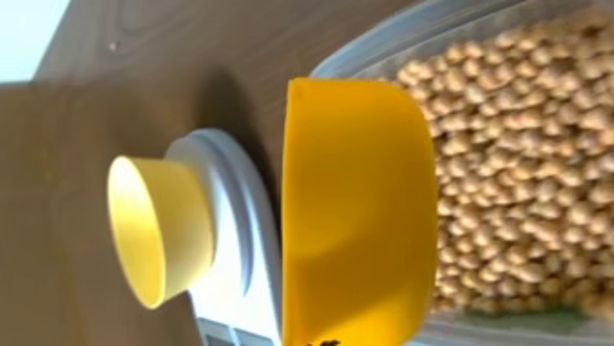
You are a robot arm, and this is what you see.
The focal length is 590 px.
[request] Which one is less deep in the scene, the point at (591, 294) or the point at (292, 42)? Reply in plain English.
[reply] Depth-wise, of the point at (591, 294) and the point at (292, 42), the nearer is the point at (591, 294).
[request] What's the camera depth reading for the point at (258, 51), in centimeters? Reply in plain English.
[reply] From the viewpoint of this photo, the point at (258, 51) is 41.6 cm away.
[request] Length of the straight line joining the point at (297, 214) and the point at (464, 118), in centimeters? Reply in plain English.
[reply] A straight line from the point at (297, 214) to the point at (464, 118) would be 11.4 cm long.
